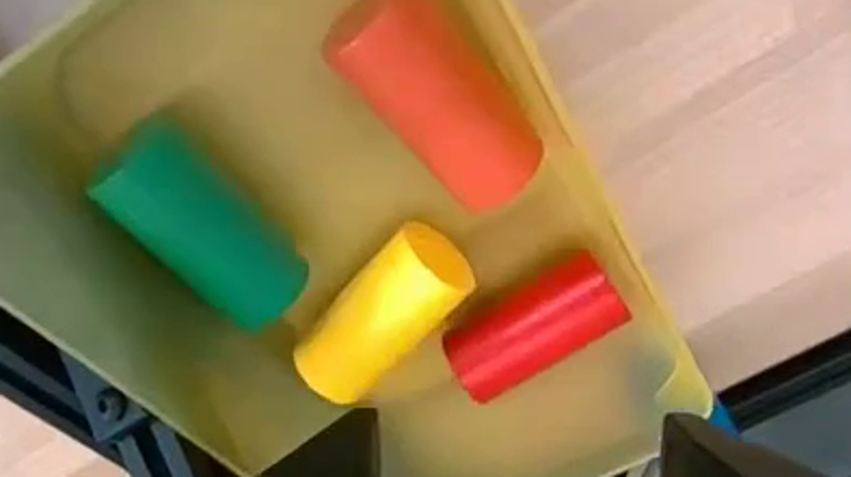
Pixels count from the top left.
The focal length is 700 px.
For a two-finger grasp, how wide is the red cylinder?
=> 2.8 centimeters
What depth does the camera see the red cylinder at?
=> 23.2 centimeters
What would the red cylinder measure tip to tip?
=> 6.0 centimeters
